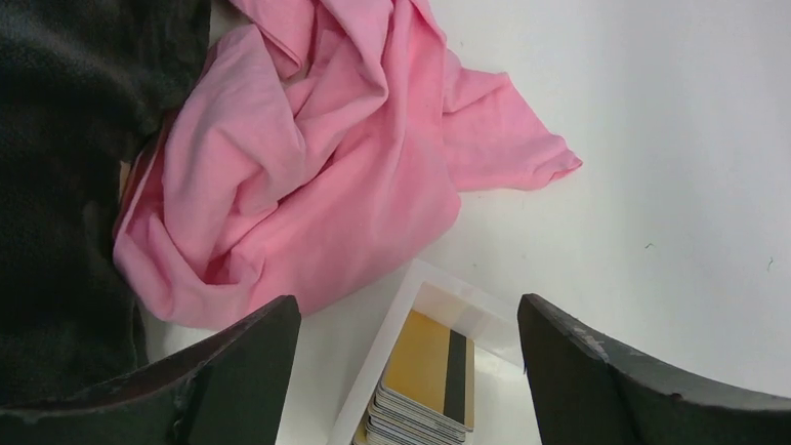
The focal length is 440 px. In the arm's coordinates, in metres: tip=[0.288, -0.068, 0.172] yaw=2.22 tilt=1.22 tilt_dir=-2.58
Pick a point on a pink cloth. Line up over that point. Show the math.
Pink cloth: at (251, 220)
Going straight down, the gripper lands at: (354, 351)
Error right in the picture ≈ -0.071 m
Error up in the picture ≈ 0.077 m
Picture right, in the arm's axes = (cos(yaw), sin(yaw)) = (cos(2.22), sin(2.22)) = (-0.605, 0.797)
Picture up, in the arm's axes = (-sin(yaw), cos(yaw)) = (-0.797, -0.605)
Move = error right × picture right + error up × picture up = -0.071 × (-0.605, 0.797) + 0.077 × (-0.797, -0.605) = (-0.018, -0.103) m
New position = tip + move = (0.288, -0.068) + (-0.018, -0.103) = (0.270, -0.171) m
Distance to move = √((-0.018)² + (-0.103)²) = 0.105 m
Lined up before moving (within 0.02 m)? 0.105 ≥ 0.02, so no
